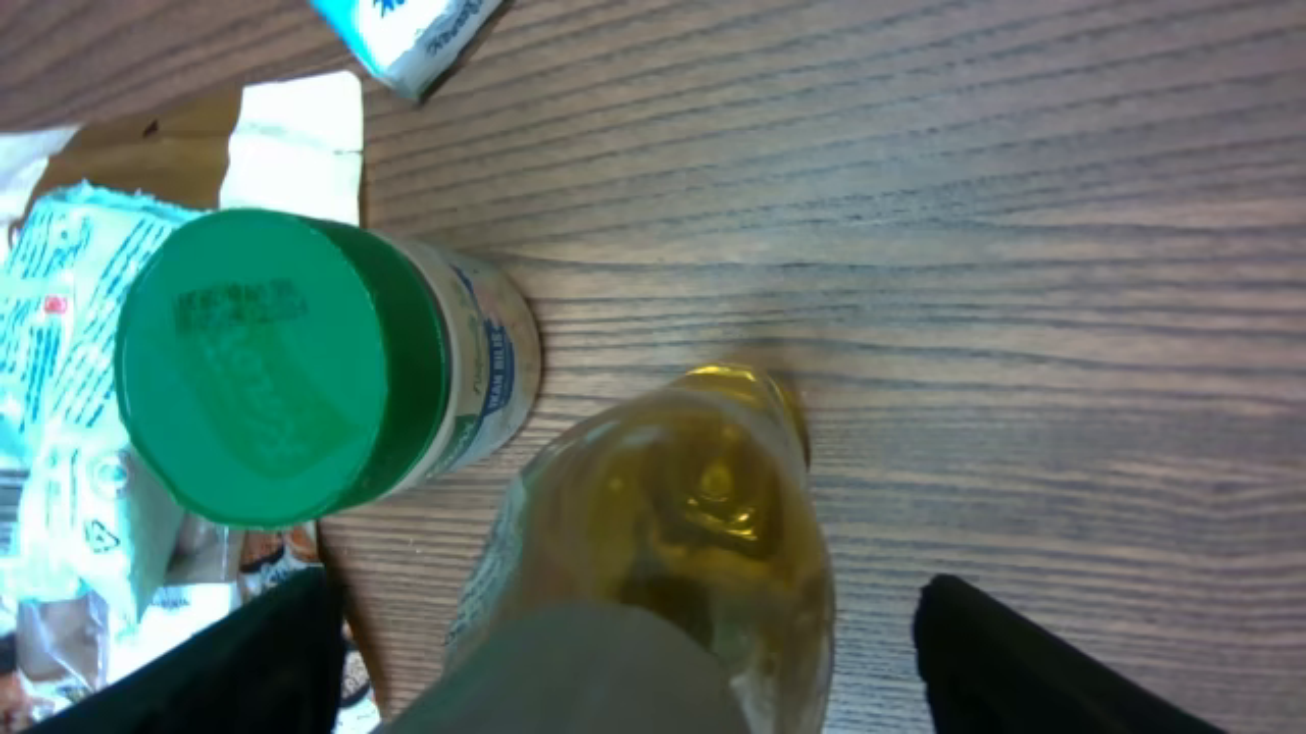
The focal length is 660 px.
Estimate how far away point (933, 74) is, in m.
0.181
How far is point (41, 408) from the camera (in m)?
0.180
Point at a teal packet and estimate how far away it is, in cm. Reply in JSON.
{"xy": [405, 37], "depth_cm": 18.8}
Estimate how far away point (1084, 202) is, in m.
0.175
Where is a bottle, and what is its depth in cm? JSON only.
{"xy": [656, 520], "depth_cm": 7.0}
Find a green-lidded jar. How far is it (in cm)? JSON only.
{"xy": [329, 347], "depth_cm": 12.9}
